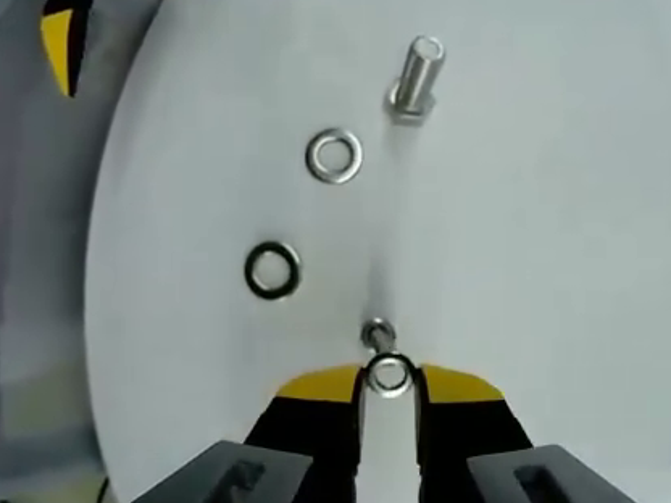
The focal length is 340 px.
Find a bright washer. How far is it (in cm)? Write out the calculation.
Position in the image: (333, 158)
Edges: (305, 156), (362, 156)
Size in pixels = 362 - 305 = 57 px
Physical size: about 3.6 cm
Depth = focal length * physical size / size in pixels = 340 * 3.6 / 57 = 21.5 cm
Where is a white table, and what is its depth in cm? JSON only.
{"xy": [571, 149], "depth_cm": 23.2}
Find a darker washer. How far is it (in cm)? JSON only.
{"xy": [273, 271], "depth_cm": 20.1}
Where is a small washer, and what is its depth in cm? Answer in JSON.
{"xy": [392, 378], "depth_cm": 12.6}
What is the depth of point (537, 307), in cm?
21.0
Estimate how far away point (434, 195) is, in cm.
21.7
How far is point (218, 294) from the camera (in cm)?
19.7
